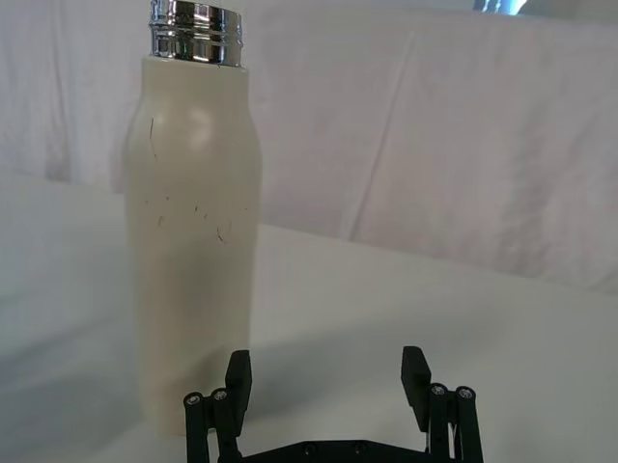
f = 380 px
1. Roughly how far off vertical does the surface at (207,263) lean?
0°
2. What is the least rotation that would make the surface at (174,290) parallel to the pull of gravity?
1°
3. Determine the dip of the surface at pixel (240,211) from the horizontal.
90°
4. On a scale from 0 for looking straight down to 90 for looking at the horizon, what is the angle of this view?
69°
